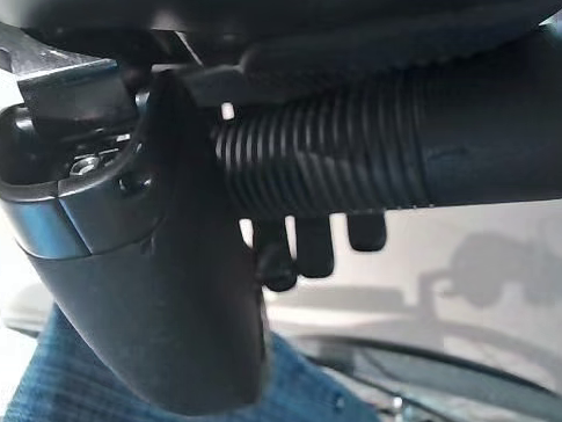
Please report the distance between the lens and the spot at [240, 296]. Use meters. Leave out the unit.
0.089

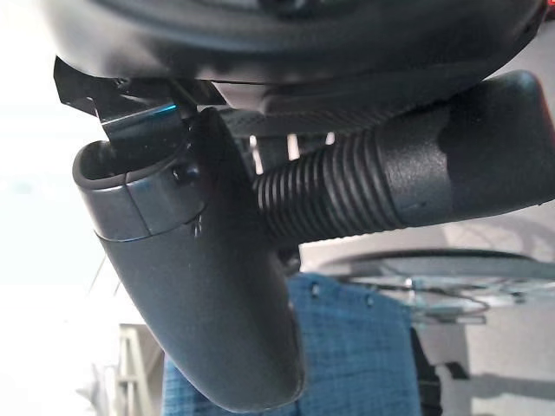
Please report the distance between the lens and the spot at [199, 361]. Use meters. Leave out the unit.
0.097

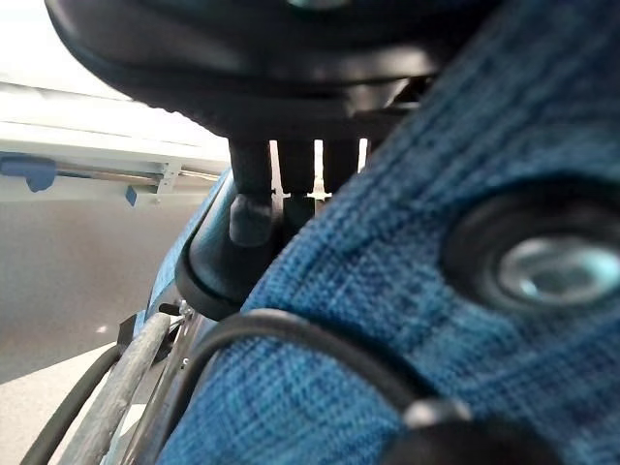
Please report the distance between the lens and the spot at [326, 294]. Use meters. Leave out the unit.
0.066

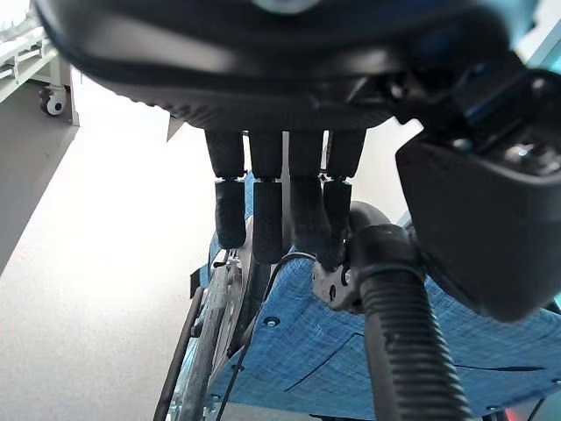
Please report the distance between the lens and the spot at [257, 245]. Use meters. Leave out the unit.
0.132

